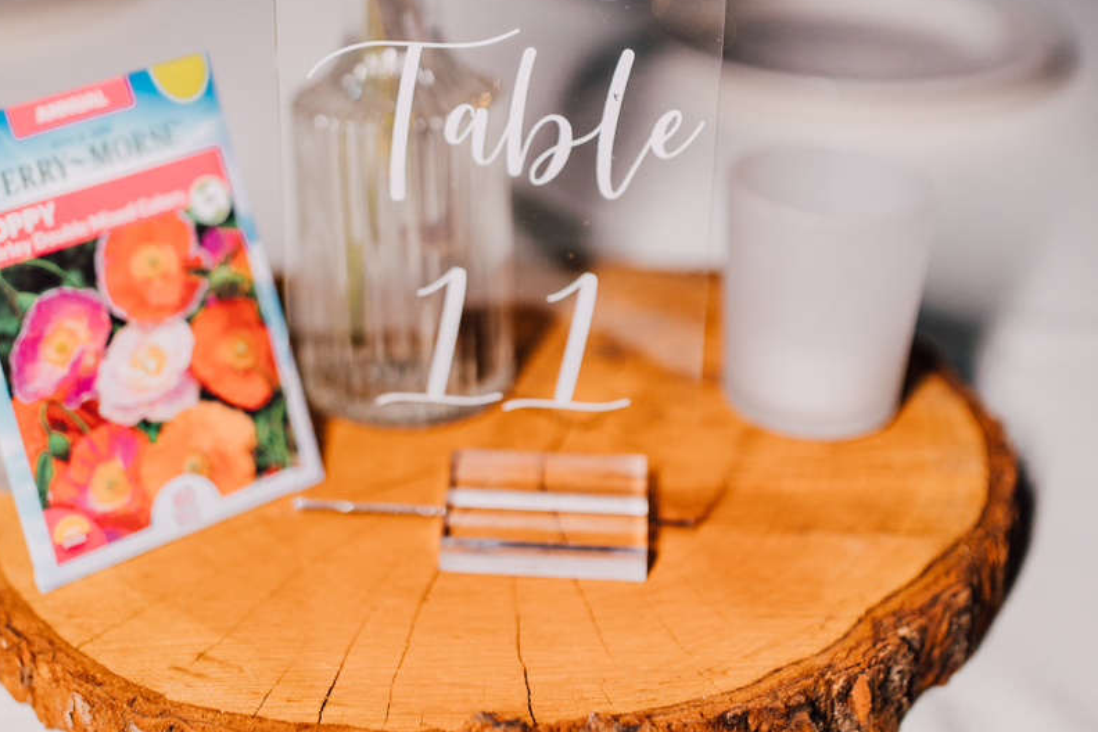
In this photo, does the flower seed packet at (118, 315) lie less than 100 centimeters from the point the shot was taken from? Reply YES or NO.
YES.
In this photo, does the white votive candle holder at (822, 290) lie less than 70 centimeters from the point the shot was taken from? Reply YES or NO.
YES.
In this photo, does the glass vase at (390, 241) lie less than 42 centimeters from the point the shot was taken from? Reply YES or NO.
NO.
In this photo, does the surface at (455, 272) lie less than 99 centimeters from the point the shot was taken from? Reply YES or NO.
YES.
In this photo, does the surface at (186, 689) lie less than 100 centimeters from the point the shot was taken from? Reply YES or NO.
YES.
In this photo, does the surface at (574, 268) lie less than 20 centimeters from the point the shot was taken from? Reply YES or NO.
NO.
